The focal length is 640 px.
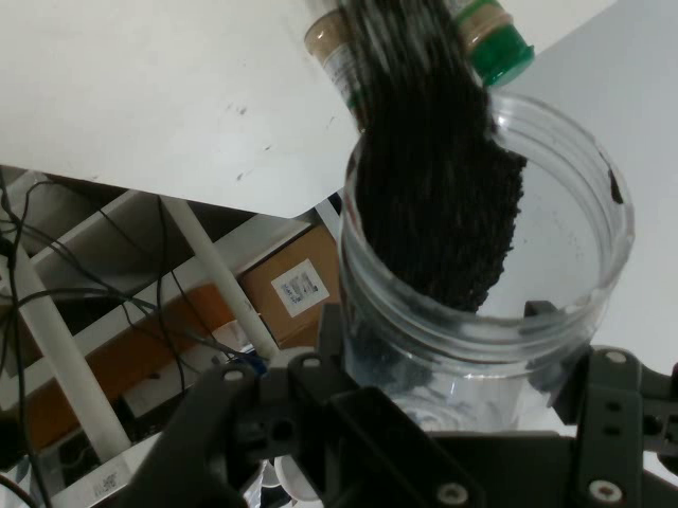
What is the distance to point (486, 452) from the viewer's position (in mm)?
112

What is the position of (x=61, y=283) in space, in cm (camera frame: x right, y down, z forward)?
(-59.5, 6.4, 138.4)

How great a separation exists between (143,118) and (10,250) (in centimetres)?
36.7

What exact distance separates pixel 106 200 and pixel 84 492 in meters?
0.819

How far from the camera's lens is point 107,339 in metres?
1.271

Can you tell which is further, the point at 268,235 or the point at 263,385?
the point at 268,235

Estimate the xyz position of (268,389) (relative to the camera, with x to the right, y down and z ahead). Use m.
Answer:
(-0.016, 0.030, 0.141)

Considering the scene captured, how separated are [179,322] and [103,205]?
0.321 meters

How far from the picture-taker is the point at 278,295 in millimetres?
1362

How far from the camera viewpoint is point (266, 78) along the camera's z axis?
45.6 cm

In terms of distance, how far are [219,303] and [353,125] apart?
71.5 centimetres

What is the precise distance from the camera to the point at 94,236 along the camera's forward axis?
4.388 ft

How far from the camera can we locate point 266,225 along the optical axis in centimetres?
127.2

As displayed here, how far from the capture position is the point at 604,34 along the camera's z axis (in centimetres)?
89.8

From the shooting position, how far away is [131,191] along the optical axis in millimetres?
1307

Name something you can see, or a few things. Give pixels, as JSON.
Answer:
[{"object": "grains", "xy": [434, 201]}, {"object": "glass", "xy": [482, 265]}]

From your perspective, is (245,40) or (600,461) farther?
(245,40)

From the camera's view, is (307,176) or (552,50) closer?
(307,176)
